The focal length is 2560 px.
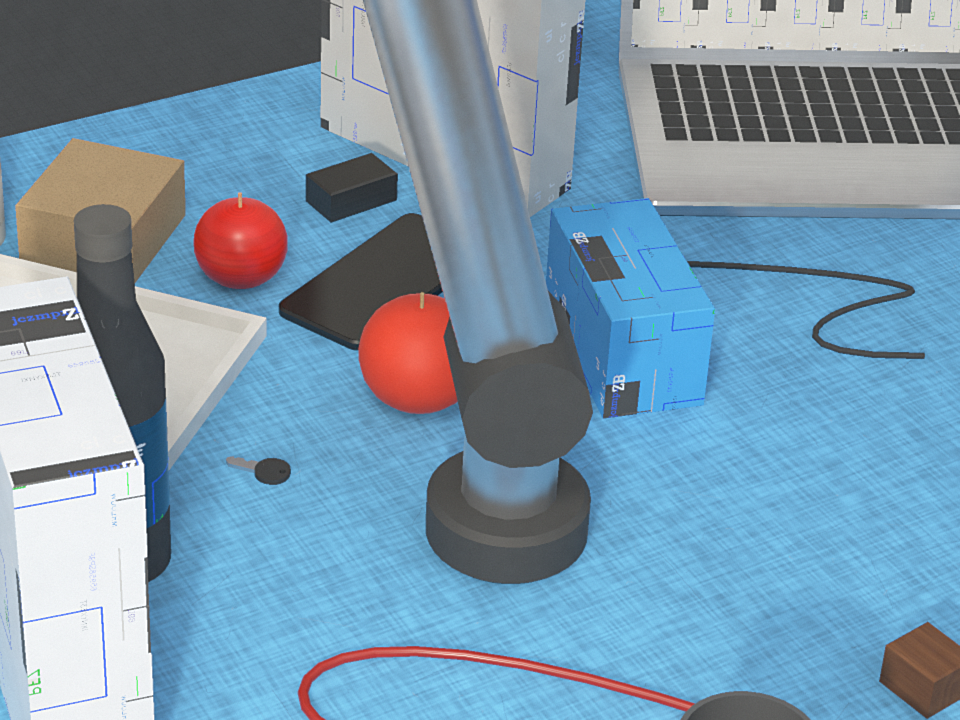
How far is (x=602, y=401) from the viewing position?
160.3cm

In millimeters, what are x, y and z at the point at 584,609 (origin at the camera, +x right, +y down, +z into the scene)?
(60, 142, 1461)

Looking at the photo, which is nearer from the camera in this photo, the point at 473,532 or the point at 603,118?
the point at 473,532

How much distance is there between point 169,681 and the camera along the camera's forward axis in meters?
1.398

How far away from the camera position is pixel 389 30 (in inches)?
50.31

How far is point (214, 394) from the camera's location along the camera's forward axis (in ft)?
5.229

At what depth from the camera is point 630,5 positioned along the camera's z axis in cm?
194.7

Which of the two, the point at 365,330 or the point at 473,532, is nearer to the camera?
the point at 473,532

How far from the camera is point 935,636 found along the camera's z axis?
1412 millimetres

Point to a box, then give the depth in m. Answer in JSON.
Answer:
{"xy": [630, 307], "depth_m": 1.575}

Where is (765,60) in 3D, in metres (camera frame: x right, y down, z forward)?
(0.219, -0.230, 1.966)

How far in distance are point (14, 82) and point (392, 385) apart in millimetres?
1699

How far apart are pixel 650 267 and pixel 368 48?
12.46 inches

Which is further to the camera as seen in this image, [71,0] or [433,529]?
[71,0]

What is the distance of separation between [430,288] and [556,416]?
30.8cm

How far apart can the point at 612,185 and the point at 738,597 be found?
1.463ft

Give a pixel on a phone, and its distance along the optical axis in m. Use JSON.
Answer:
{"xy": [365, 282], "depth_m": 1.704}

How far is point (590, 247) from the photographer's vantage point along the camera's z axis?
1627 millimetres

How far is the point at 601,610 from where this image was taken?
57.53 inches
